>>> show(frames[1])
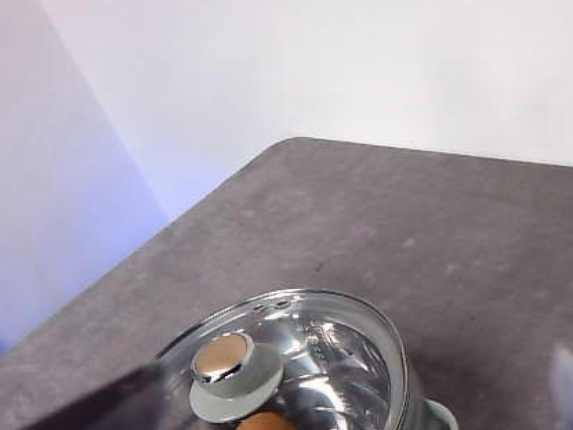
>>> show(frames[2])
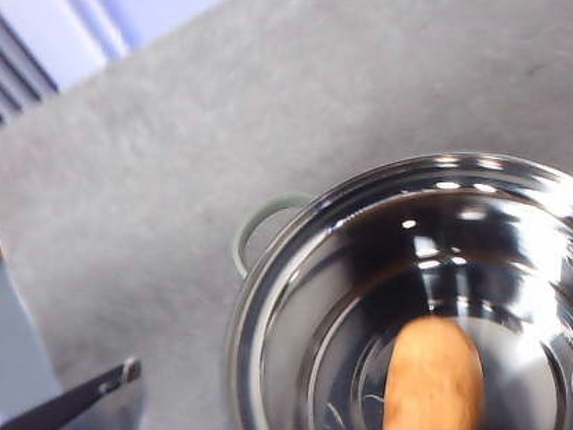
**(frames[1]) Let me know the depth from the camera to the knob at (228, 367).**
44.7 cm.

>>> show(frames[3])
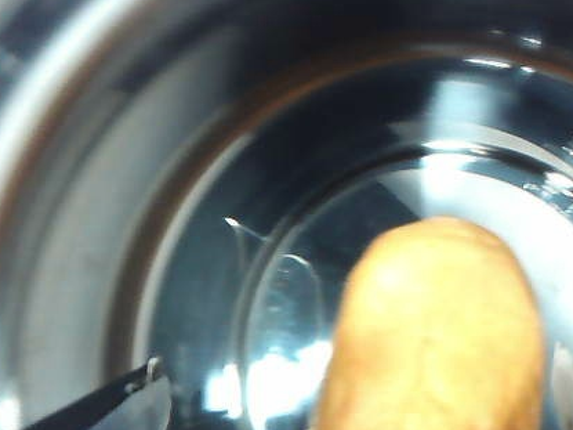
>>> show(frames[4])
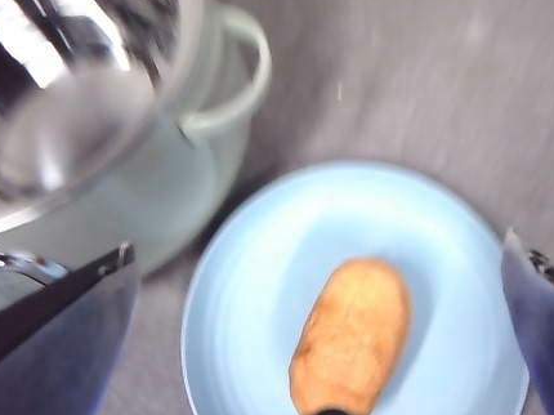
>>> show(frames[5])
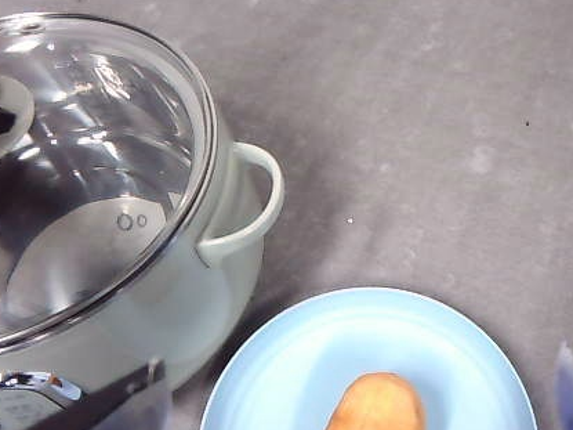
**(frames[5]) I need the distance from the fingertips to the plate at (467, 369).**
27.7 cm.

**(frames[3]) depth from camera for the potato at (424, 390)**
12.7 cm.

